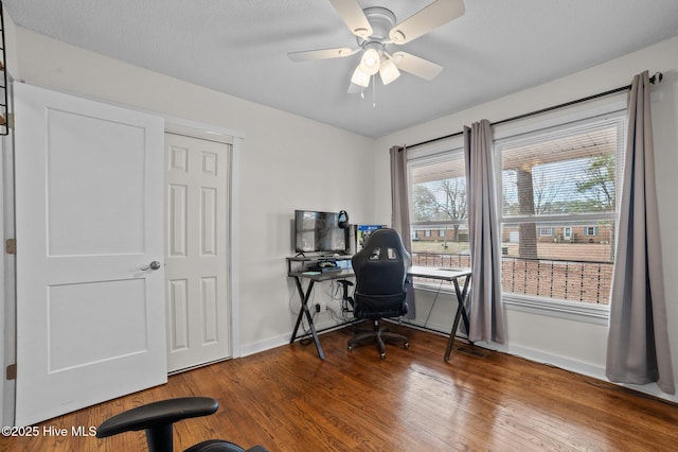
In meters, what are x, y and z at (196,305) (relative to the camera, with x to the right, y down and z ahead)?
(-1.24, 0.69, 2.63)

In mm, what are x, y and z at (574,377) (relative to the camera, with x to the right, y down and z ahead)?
(1880, 1204, 2404)

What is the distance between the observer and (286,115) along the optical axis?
3248 mm

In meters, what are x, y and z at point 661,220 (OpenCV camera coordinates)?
(2.29, -0.04, 2.14)

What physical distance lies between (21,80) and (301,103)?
2.01m

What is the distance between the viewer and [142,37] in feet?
6.59

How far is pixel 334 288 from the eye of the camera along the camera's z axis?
12.0 feet

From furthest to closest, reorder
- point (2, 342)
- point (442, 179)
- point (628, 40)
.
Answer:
1. point (442, 179)
2. point (628, 40)
3. point (2, 342)

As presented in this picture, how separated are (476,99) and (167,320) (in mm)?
3470

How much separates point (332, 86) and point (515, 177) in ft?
6.41

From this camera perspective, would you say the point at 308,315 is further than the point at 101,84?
Yes

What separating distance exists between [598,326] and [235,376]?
2946mm

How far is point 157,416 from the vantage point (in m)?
0.83

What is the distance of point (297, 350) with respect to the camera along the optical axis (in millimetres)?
2982

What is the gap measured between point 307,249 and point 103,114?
6.68 feet

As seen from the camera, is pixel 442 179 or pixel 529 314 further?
pixel 442 179

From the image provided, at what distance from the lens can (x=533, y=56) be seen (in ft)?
7.42

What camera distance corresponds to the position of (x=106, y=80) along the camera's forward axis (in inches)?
87.4

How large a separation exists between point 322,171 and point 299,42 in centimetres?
163

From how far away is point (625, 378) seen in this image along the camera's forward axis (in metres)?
2.15

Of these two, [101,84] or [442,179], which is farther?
[442,179]

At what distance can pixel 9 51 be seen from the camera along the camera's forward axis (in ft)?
5.98

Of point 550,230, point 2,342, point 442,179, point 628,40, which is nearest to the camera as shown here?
point 2,342
